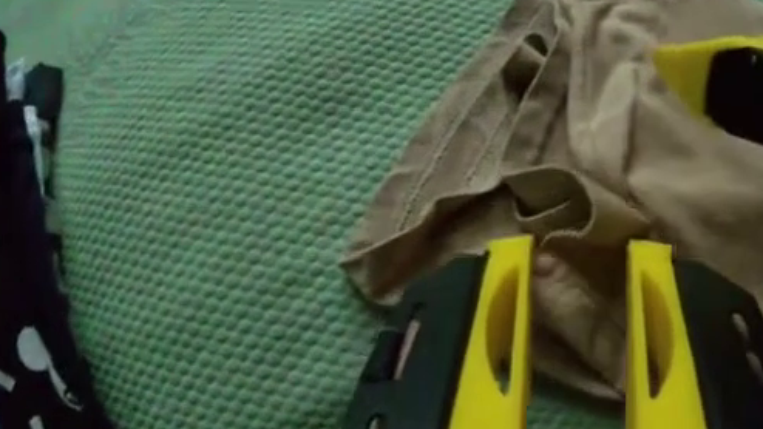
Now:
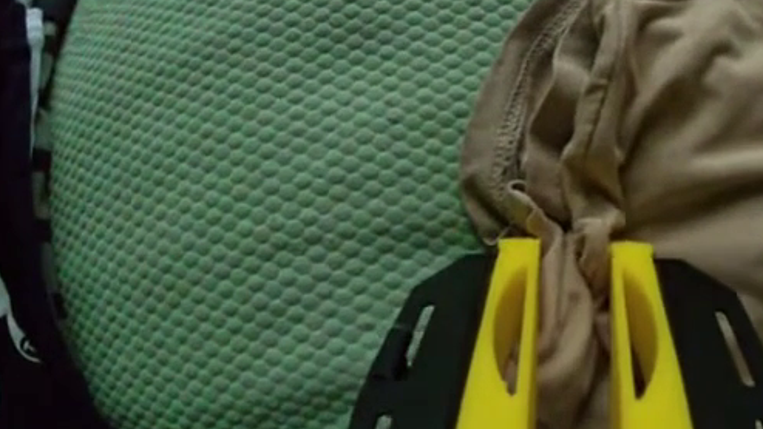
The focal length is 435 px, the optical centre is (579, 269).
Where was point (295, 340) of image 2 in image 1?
[313, 360]
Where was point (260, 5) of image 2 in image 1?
[243, 88]
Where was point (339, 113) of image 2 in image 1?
[325, 168]
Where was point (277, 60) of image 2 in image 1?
[266, 132]
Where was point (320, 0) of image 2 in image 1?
[295, 79]
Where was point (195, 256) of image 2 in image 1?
[215, 303]
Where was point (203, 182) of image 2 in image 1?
[215, 240]
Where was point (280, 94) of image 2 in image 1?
[273, 159]
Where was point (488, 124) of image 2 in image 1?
[449, 158]
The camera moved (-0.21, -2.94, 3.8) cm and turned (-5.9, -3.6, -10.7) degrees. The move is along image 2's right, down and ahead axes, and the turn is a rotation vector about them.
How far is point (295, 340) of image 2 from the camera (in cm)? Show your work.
Same point in image 1: (313, 360)
Lens distortion: too large to triangulate
Depth by eye: about 16.0 cm
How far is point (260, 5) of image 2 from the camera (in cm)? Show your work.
Same point in image 1: (243, 88)
Lens distortion: too large to triangulate
Depth by eye: about 15.5 cm
